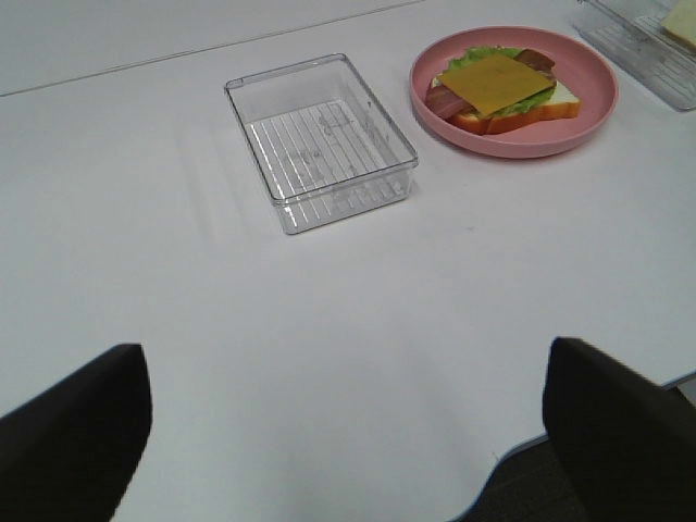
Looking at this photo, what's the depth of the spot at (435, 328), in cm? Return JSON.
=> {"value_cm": 41}
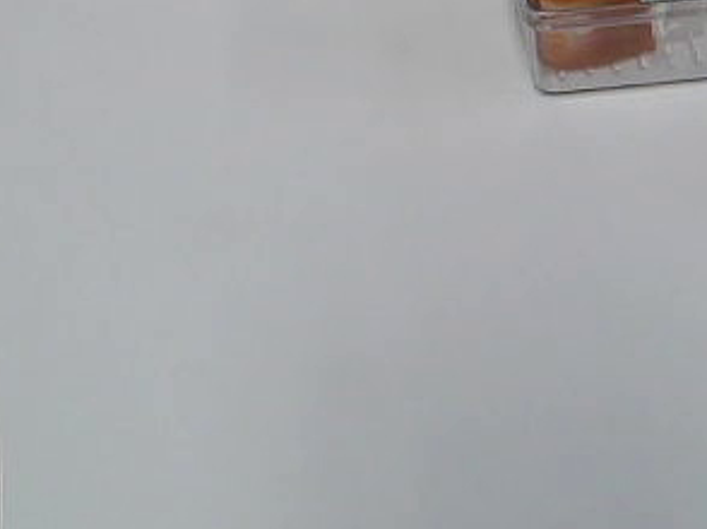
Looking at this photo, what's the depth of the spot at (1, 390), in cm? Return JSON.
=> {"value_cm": 41}
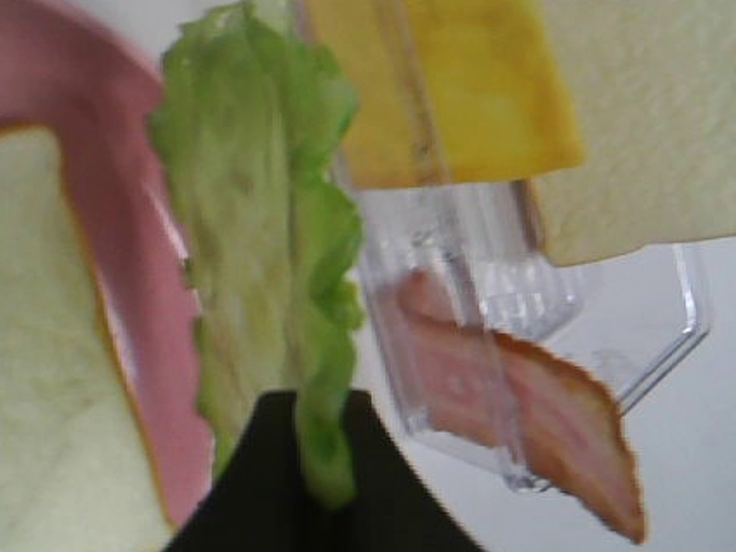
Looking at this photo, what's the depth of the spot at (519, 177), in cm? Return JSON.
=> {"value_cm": 23}
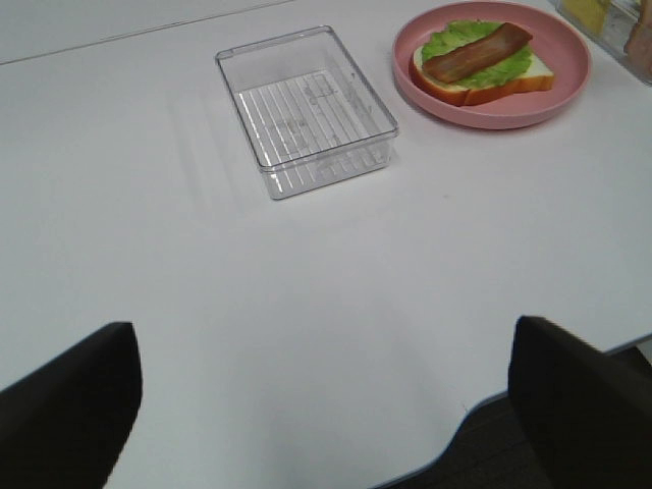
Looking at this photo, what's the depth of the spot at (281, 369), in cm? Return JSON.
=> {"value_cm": 37}
